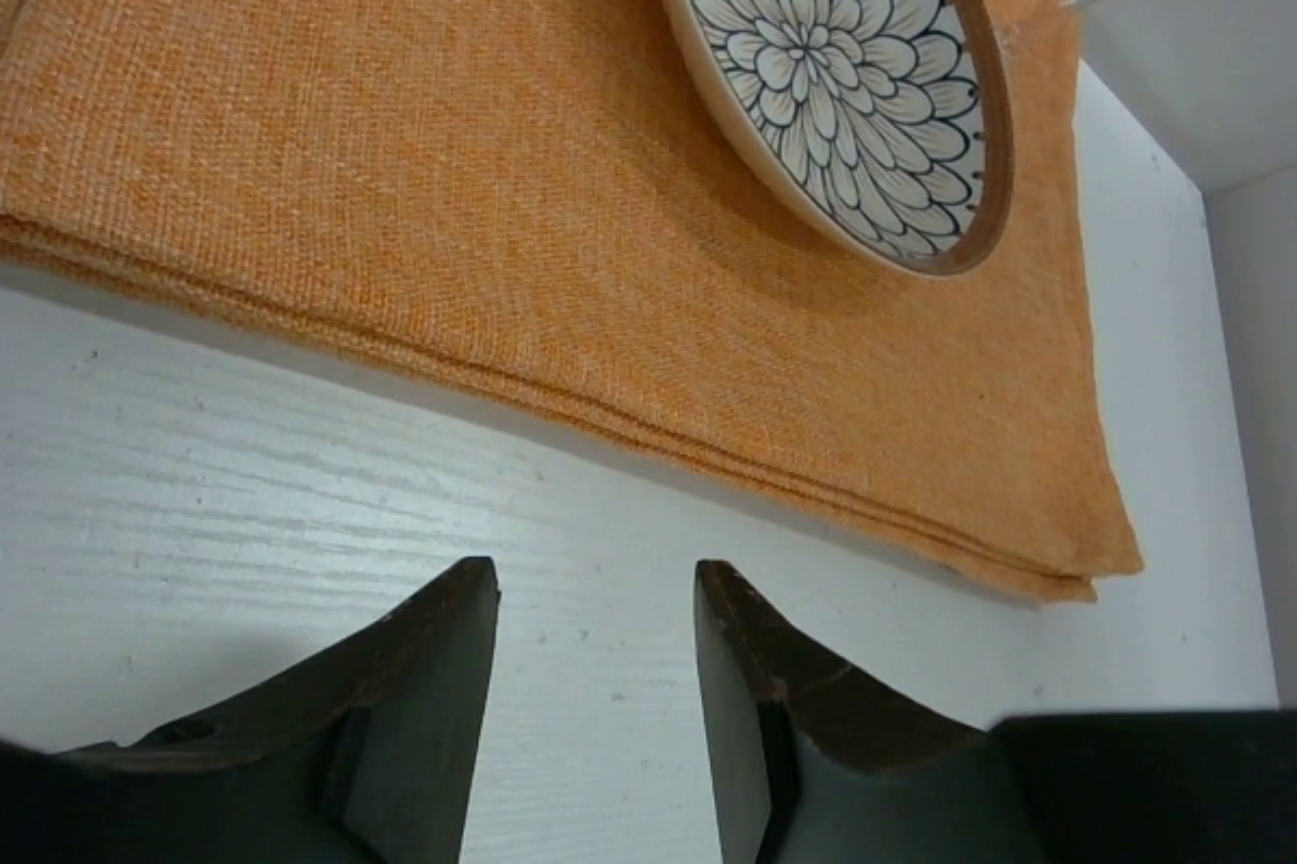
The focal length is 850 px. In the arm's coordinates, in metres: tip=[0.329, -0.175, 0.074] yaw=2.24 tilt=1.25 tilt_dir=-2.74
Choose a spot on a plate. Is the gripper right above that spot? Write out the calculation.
Plate: pixel (847, 72)
Where the gripper would land: (432, 617)
Offset right in the image ≈ 0.155 m
Offset up in the image ≈ 0.225 m
Image right, in the arm's axes = (cos(yaw), sin(yaw)) = (cos(2.24), sin(2.24)) = (-0.620, 0.784)
Image up, in the arm's axes = (-sin(yaw), cos(yaw)) = (-0.784, -0.620)
Move = offset right · image right + offset up · image up = 0.155 · (-0.620, 0.784) + 0.225 · (-0.784, -0.620) = (-0.273, -0.018) m
Goal = tip + move = (0.329, -0.175) + (-0.273, -0.018) = (0.056, -0.193) m
Distance to move = √((-0.273)² + (-0.018)²) = 0.274 m
Lined up (within 0.02 m)? 0.274 ≥ 0.02, so no
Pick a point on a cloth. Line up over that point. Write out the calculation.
Cloth: pixel (453, 172)
Where the gripper would land: (432, 617)
Offset right in the image ≈ -0.010 m, after correcting for the viewing angle (in raw pixels, the point is right of the landing spot)
Offset up in the image ≈ 0.108 m
Image right, in the arm's axes = (cos(yaw), sin(yaw)) = (cos(2.24), sin(2.24)) = (-0.620, 0.784)
Image up, in the arm's axes = (-sin(yaw), cos(yaw)) = (-0.784, -0.620)
Move = offset right · image right + offset up · image up = -0.010 · (-0.620, 0.784) + 0.108 · (-0.784, -0.620) = (-0.078, -0.075) m
Goal = tip + move = (0.329, -0.175) + (-0.078, -0.075) = (0.251, -0.250) m
Distance to move = √((-0.078)² + (-0.075)²) = 0.108 m
Lined up to begin with (within 0.02 m)? 0.108 ≥ 0.02, so no
